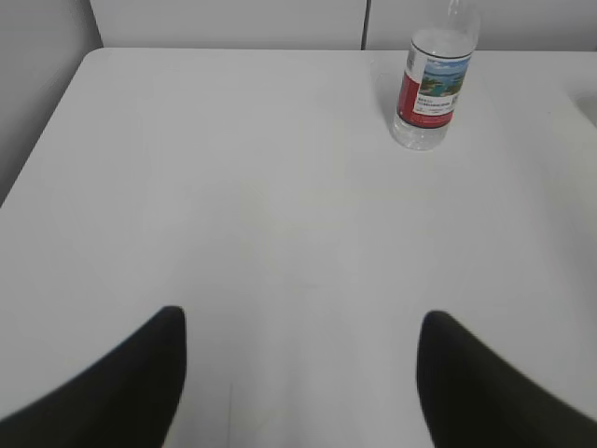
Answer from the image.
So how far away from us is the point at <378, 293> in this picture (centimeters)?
41.4 cm

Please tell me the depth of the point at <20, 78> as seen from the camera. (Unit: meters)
0.575 m

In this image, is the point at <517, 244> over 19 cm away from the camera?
yes

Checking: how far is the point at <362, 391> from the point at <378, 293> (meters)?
0.091 m

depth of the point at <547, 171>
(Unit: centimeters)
53.0 cm

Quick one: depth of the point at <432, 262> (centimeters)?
43.9 cm

